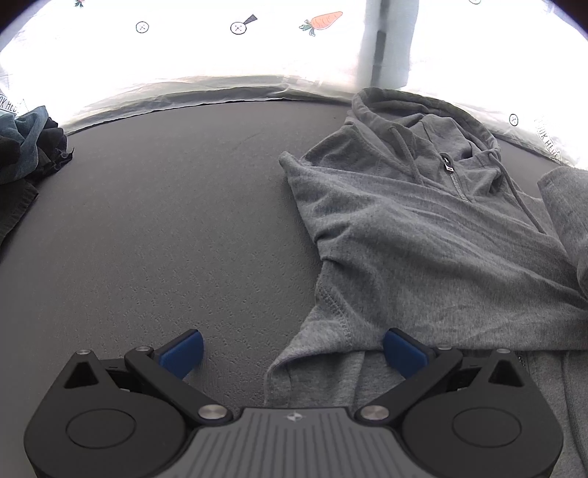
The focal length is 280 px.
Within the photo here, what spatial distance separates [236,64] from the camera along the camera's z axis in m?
0.38

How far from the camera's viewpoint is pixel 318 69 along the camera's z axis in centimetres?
37.9

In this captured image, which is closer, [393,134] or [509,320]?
[509,320]

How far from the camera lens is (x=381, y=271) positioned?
153 millimetres

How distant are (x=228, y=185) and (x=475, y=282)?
219 mm

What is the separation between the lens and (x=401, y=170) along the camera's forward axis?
0.23 m

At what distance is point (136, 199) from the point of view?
23.3cm

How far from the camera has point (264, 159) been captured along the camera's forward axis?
271 mm

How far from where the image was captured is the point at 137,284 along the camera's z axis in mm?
173

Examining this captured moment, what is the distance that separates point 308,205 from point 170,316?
120mm

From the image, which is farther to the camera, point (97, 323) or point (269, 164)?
point (269, 164)

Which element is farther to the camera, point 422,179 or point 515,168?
point 515,168

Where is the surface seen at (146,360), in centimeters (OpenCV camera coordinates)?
(-5.1, 3.2, 8.2)

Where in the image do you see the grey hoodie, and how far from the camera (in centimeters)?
[422,235], 15.9 centimeters

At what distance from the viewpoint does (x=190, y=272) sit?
180mm

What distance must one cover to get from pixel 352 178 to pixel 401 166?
0.06 meters

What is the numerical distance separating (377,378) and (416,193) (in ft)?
0.51

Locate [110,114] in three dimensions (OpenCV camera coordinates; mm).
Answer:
(-378, -320, 408)
